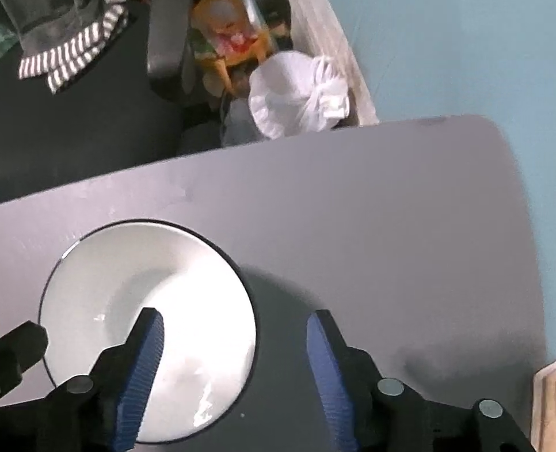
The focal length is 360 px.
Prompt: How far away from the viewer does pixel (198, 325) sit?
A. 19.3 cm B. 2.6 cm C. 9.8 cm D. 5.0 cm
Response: A

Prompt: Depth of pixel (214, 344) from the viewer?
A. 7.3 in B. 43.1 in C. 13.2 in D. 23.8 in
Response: A

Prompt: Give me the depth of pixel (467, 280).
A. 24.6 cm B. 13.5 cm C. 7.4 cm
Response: A

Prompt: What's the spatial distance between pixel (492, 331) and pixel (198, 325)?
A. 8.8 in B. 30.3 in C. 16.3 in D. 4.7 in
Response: A

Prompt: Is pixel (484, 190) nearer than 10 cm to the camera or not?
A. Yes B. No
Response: B

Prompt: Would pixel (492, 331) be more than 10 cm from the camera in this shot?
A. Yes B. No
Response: A

